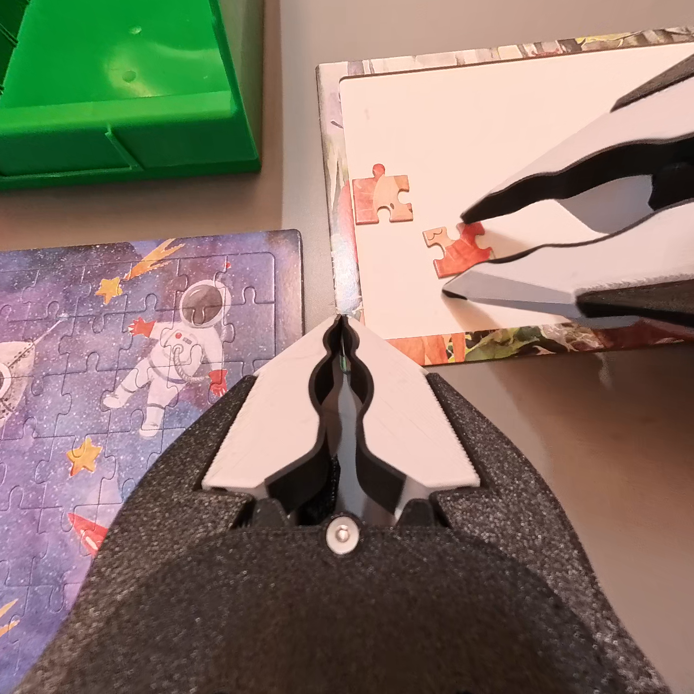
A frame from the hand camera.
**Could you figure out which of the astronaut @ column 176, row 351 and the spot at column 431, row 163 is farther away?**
spot at column 431, row 163

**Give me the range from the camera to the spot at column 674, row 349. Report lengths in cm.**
14.7

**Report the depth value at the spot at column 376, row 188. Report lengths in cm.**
17.7

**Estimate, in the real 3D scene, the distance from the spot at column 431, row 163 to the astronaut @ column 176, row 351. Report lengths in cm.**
18.5

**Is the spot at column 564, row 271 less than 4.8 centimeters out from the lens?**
no

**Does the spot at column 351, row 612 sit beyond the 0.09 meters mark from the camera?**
no

